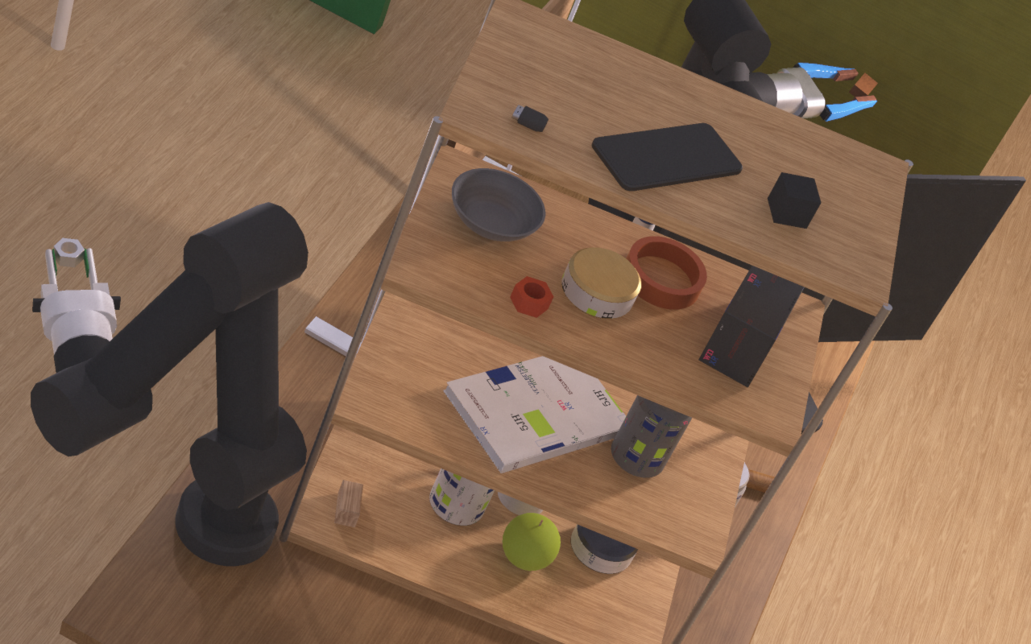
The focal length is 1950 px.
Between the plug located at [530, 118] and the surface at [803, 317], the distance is 48 centimetres.
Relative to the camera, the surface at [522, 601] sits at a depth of 244 centimetres.
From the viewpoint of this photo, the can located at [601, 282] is 215 centimetres away.
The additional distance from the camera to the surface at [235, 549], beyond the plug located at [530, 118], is 36 centimetres.
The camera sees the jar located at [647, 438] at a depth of 228 centimetres.
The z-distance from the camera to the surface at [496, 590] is 244 centimetres.
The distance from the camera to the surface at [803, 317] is 228 centimetres.
